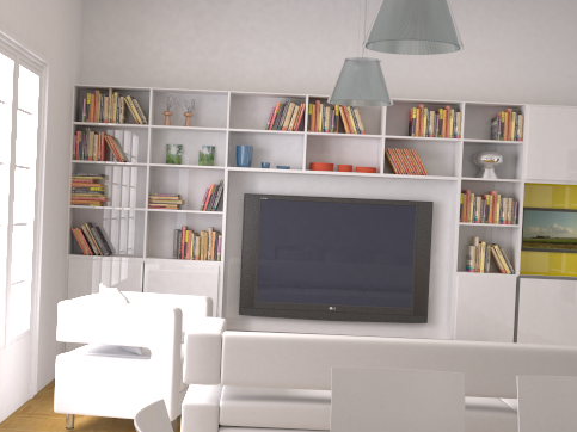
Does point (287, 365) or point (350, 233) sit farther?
point (350, 233)

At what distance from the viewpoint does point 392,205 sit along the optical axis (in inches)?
367

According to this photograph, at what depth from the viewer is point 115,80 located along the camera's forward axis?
941 centimetres

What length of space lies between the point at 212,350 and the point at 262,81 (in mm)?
4590

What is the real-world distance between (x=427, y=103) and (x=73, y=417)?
4297 millimetres

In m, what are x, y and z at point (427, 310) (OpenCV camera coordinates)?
(1.22, 0.84, 9.34)

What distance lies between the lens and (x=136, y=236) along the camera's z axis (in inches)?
367

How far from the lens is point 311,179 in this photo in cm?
938

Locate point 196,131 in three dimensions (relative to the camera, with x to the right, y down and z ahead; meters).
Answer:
(-0.81, -0.74, 9.34)

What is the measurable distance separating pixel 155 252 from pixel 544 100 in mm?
3703

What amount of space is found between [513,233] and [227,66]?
9.58ft

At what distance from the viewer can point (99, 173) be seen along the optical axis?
30.6 ft

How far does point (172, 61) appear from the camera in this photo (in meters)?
9.42

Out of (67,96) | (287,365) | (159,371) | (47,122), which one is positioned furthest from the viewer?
(67,96)

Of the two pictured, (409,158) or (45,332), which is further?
(409,158)

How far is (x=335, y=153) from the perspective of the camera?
9381mm

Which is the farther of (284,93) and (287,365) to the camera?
(284,93)

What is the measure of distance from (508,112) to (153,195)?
313cm

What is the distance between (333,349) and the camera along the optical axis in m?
5.26

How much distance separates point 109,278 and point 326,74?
2631mm

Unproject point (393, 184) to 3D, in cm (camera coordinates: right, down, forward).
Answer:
(93, -28, 940)

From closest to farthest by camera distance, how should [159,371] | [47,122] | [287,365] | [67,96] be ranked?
[287,365]
[159,371]
[47,122]
[67,96]

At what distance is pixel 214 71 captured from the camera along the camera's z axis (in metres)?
9.43
